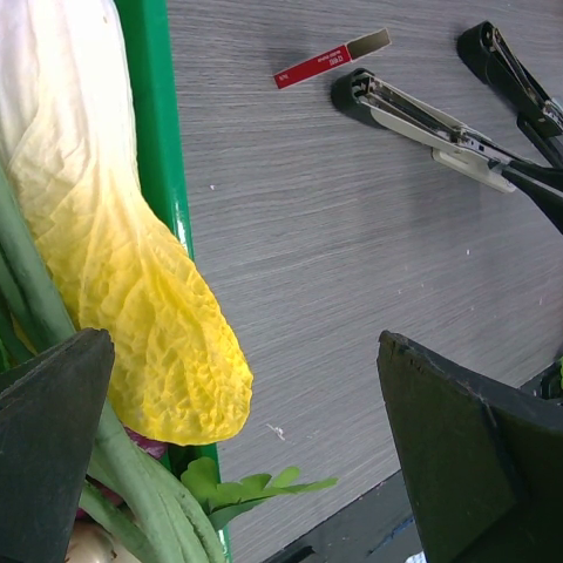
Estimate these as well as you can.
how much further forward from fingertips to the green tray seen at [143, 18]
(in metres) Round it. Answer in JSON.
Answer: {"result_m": 0.14}
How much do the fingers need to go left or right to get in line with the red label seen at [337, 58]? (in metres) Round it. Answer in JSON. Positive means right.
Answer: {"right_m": 0.05}
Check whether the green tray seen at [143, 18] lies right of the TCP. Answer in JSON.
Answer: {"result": false}
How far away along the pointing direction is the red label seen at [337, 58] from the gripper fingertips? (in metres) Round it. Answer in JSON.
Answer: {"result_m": 0.19}
